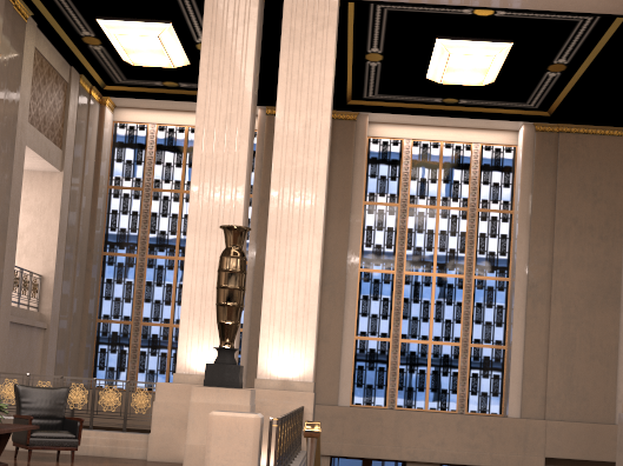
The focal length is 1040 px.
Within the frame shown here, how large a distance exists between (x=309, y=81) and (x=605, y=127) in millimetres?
8673

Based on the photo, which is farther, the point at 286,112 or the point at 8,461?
the point at 286,112

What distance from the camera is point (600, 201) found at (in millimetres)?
19836

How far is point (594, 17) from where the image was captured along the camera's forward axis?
14.9m

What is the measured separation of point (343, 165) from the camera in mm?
20121

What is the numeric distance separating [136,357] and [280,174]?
8311 mm

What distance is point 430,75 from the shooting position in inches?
703

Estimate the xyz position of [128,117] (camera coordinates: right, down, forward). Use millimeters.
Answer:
(-3650, -2306, 20999)

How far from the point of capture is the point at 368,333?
20248 millimetres

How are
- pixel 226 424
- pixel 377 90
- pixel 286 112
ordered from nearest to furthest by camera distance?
1. pixel 226 424
2. pixel 286 112
3. pixel 377 90

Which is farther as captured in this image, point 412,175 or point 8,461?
point 412,175

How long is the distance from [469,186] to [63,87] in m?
7.96

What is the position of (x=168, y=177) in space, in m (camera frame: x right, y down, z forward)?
(-2.84, -1.10, 20.83)

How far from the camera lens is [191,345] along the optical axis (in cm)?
1298

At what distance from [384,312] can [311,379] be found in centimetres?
757

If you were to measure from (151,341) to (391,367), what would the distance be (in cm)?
475

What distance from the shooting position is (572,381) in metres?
19.3

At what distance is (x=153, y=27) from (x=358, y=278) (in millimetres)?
6660

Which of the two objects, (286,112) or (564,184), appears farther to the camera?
(564,184)

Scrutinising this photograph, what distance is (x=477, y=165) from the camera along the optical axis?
2065cm

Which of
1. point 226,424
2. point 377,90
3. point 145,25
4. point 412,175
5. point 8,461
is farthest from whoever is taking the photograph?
point 412,175

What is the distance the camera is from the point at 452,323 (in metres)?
20.2

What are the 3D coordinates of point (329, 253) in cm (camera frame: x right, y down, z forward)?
(34, 40, 1988)
